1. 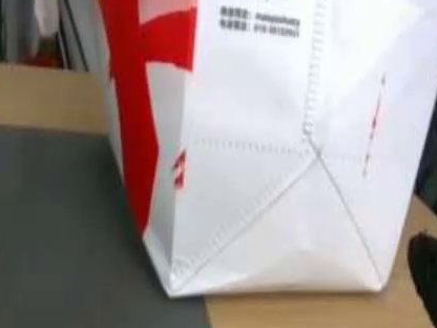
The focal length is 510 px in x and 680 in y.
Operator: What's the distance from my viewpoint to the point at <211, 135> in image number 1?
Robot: 380 millimetres.
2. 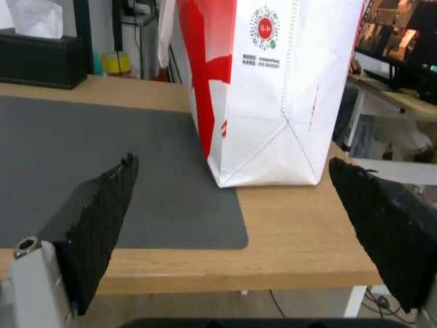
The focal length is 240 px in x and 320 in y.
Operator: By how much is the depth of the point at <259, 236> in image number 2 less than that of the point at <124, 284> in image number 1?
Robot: 60 millimetres.
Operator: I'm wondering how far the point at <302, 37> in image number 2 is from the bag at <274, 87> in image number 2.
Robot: 71 millimetres.
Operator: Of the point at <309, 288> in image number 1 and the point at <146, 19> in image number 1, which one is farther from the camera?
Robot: The point at <309, 288> in image number 1.
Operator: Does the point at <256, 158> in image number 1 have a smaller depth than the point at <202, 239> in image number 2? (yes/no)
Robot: No.
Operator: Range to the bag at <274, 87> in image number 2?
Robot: 373 millimetres.
